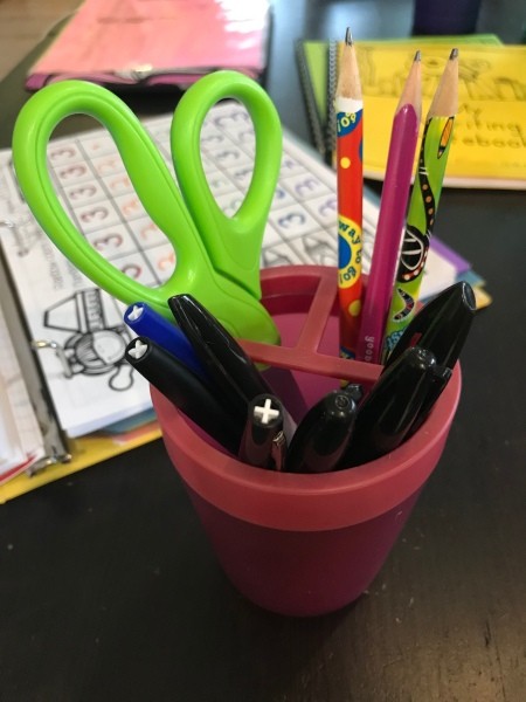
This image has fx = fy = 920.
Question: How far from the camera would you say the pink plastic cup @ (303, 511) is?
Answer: 26.5 cm from the camera.

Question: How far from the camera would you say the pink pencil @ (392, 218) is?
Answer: 30.3 cm from the camera.

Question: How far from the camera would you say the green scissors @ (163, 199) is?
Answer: 30.4 cm from the camera.

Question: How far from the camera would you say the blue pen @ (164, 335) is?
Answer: 27.2 cm from the camera.

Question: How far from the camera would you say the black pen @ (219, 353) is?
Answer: 26.8 cm from the camera.

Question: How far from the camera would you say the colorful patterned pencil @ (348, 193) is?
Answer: 30.0 cm from the camera.

